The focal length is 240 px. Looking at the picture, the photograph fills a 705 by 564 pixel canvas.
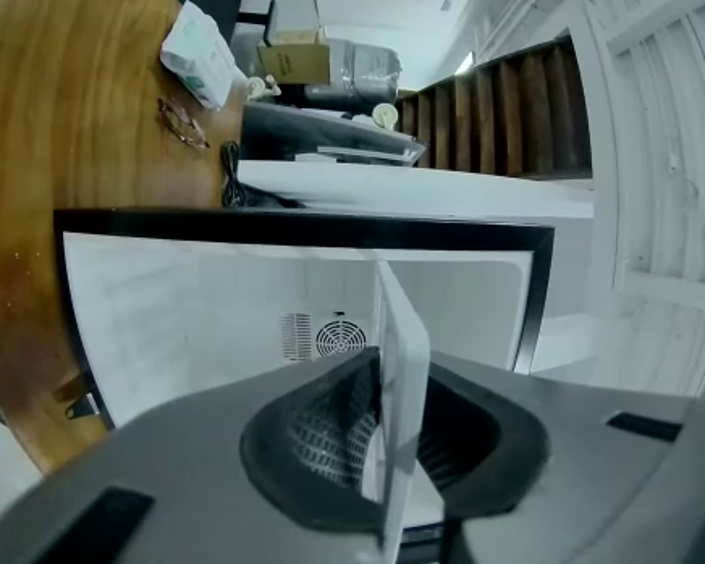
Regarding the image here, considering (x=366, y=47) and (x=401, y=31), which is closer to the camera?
(x=366, y=47)

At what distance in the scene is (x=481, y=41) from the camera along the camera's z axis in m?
2.031

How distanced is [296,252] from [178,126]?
40.0 centimetres

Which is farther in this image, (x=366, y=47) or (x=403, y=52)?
(x=403, y=52)

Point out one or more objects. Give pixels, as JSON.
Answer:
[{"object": "round vent", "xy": [340, 338]}]

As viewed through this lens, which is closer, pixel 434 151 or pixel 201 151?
pixel 201 151

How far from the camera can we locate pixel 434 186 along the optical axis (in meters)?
1.185

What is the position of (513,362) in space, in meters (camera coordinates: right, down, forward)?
(0.139, 0.078, 0.191)

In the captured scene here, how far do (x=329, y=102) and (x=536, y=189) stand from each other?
183.5 centimetres

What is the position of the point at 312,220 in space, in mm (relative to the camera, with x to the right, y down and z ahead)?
(-27, -40, 159)

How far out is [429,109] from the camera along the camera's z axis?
7.911ft

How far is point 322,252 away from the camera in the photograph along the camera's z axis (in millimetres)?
167

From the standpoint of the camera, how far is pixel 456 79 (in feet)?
6.276

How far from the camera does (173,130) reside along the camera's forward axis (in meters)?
0.326

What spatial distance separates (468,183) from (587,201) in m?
0.954

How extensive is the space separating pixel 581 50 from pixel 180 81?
2.450 metres

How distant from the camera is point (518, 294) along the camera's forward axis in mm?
176

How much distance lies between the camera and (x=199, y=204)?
46.2 centimetres
